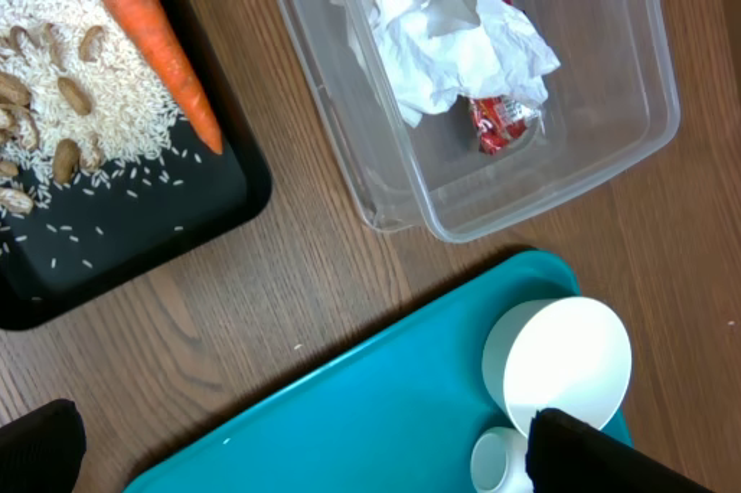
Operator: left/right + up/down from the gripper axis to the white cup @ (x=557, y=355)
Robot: 21.0 centimeters right / 17.1 centimeters down
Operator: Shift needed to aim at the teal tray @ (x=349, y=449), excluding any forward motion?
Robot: 3.5 centimeters right / 22.7 centimeters down
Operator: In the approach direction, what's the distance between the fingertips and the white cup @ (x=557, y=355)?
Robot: 24.6 centimeters
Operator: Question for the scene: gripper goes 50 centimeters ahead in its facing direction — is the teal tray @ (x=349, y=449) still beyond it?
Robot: No
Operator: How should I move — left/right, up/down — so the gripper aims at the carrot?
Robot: 8.7 centimeters left / 6.9 centimeters up
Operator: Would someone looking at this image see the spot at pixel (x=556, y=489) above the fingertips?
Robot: No
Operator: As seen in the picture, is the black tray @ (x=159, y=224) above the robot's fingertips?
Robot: Yes
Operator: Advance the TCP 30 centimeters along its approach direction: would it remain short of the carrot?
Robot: No
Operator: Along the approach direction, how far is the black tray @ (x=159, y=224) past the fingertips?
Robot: 22.5 centimeters
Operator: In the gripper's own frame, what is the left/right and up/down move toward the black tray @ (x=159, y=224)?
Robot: 10.0 centimeters left / 4.5 centimeters down
